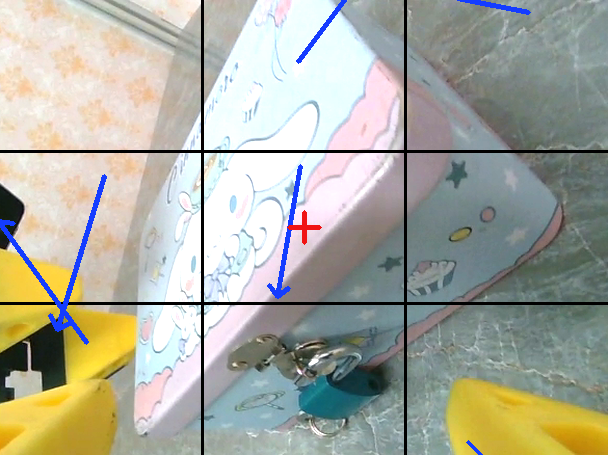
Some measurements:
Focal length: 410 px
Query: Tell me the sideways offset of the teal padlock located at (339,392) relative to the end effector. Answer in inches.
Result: right 0.9 inches
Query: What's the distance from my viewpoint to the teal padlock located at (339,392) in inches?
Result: 6.0 inches
